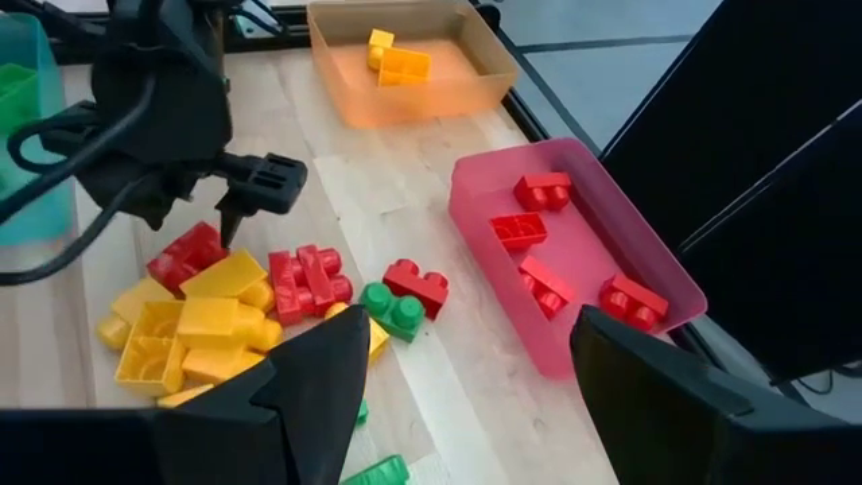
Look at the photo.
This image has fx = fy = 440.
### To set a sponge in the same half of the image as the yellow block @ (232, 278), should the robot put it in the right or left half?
Left

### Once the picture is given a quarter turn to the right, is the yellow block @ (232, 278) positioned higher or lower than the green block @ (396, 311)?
Higher

